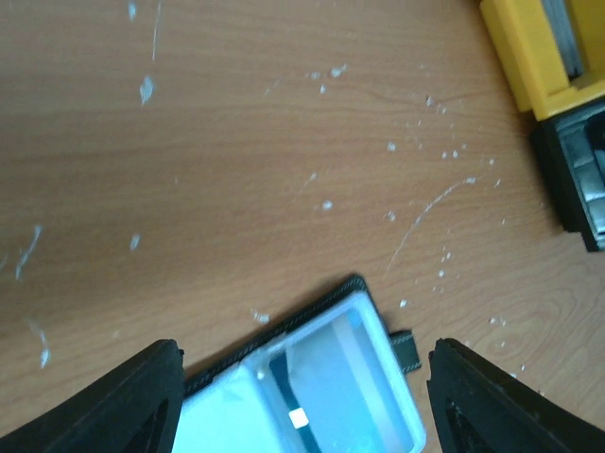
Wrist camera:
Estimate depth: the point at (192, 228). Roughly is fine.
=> Estimated at 17 centimetres.
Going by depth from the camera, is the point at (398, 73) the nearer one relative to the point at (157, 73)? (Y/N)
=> N
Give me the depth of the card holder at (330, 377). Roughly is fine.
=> About 18 centimetres.
